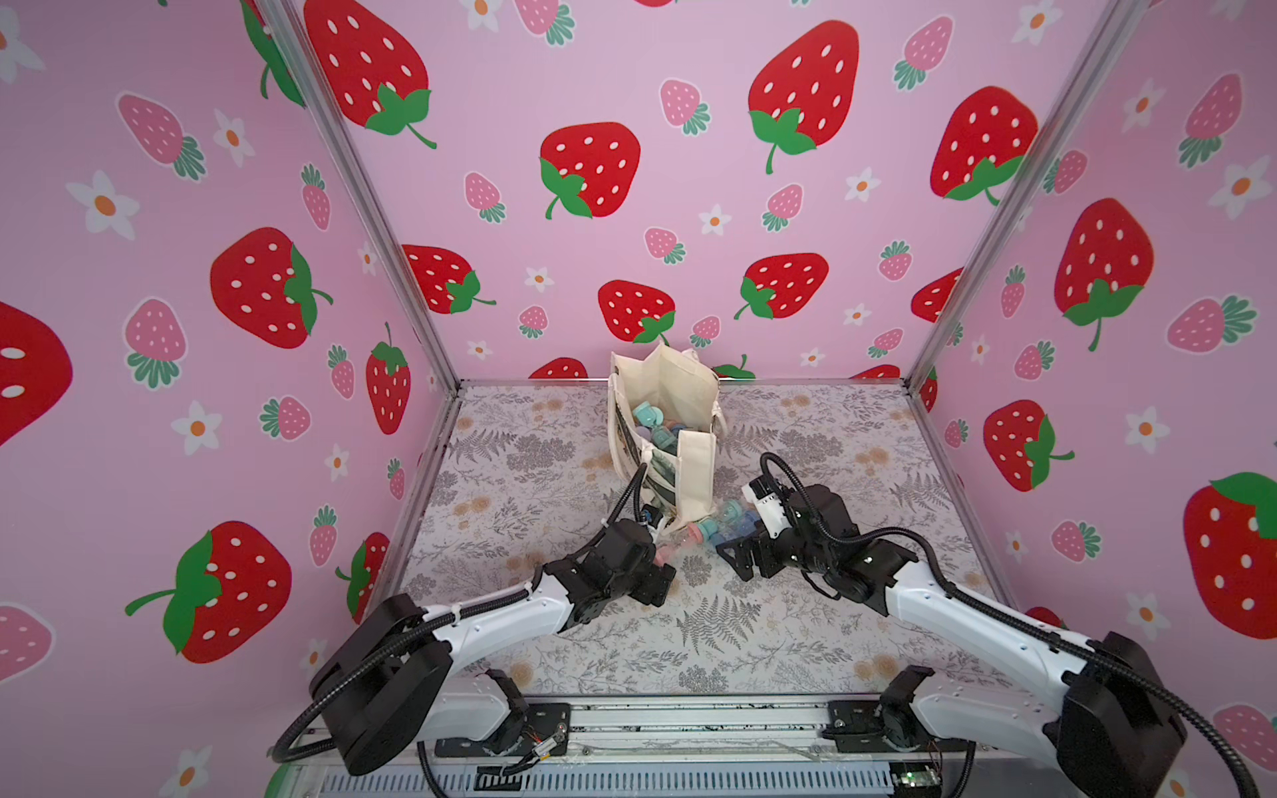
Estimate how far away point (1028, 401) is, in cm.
88.6
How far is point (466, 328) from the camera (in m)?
1.135
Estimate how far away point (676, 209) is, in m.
0.940
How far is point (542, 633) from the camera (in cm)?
57.7
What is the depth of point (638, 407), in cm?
96.4
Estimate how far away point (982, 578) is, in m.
0.920
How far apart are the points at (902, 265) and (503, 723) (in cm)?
110.4
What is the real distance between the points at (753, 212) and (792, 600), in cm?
73.8
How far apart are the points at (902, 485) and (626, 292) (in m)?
0.731
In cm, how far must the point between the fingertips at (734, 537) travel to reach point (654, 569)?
15.3
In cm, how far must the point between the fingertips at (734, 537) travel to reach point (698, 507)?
17.1
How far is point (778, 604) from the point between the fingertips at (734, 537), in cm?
17.4
